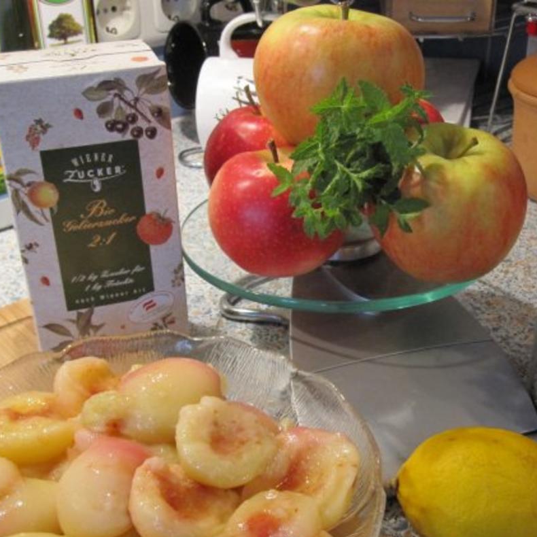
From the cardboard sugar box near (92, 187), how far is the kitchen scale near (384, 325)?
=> Around 0.183 metres
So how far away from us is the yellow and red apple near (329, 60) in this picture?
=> Around 0.630 metres
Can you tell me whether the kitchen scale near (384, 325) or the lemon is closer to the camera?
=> The lemon
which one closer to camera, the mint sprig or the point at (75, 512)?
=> The point at (75, 512)
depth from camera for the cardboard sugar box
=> Around 0.620 metres
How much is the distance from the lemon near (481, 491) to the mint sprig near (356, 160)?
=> Around 0.171 metres
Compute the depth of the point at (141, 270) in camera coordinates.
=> Around 0.654 metres
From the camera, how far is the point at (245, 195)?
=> Around 0.632 metres
